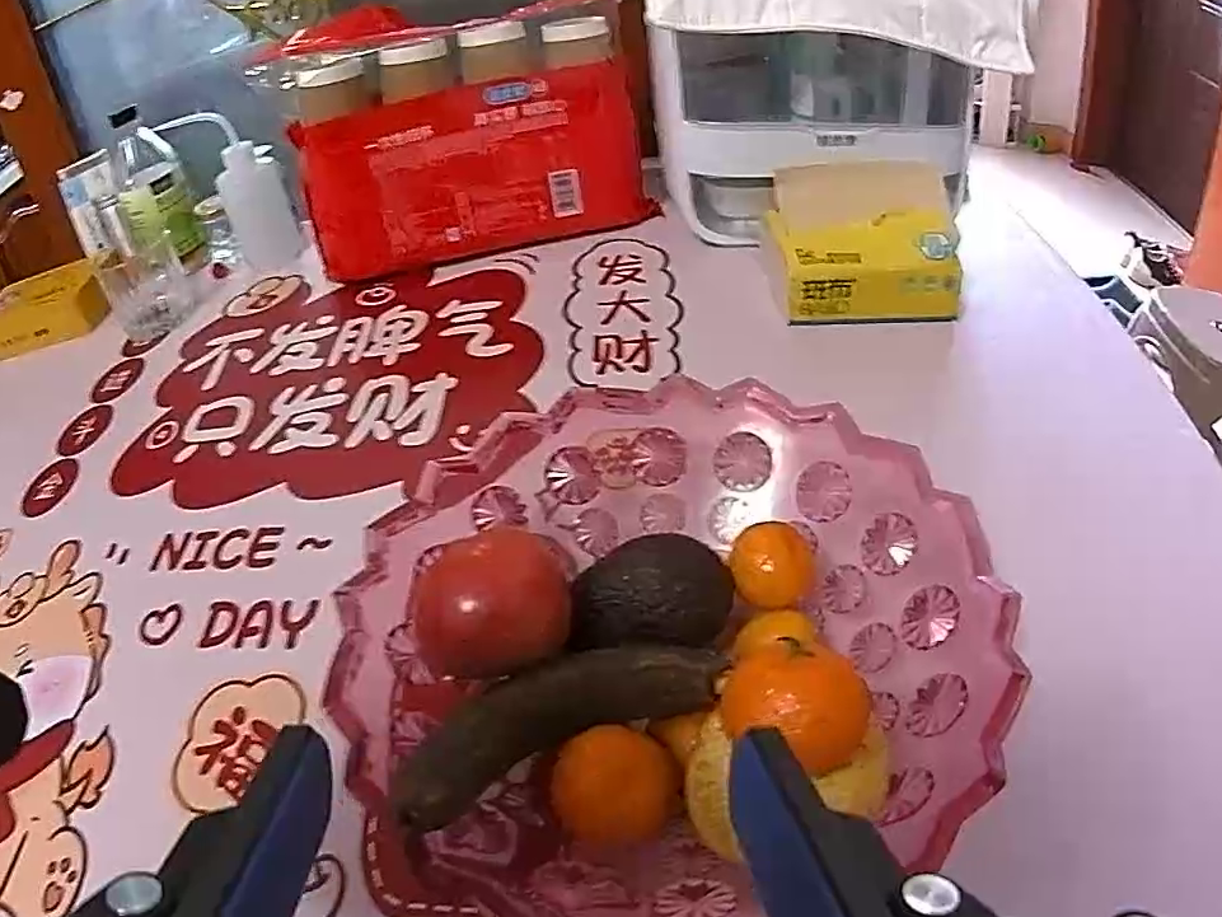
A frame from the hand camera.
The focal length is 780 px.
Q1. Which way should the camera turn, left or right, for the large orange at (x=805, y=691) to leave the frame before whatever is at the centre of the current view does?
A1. Left.

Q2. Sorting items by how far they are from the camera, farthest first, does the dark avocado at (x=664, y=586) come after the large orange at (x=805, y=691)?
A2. No.

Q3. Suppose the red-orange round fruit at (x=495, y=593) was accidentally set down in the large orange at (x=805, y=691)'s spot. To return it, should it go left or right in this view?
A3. Left.

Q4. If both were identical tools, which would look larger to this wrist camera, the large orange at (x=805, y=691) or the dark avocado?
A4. The large orange.

